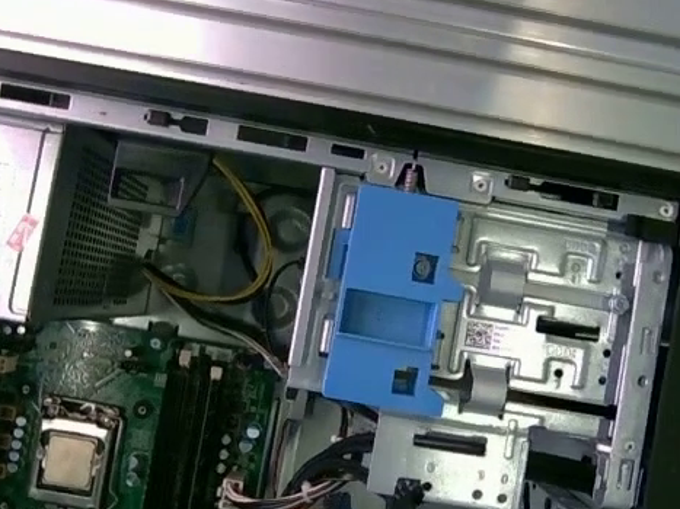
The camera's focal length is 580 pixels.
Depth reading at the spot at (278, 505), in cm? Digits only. 30.4
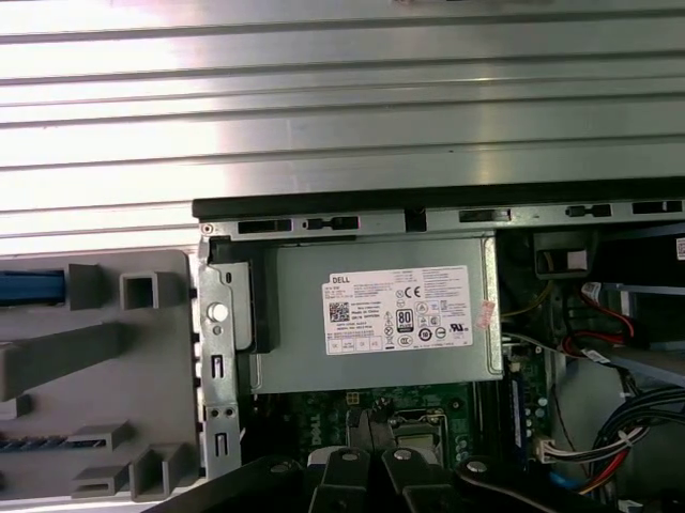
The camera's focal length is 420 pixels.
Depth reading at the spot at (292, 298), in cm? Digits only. 22.2
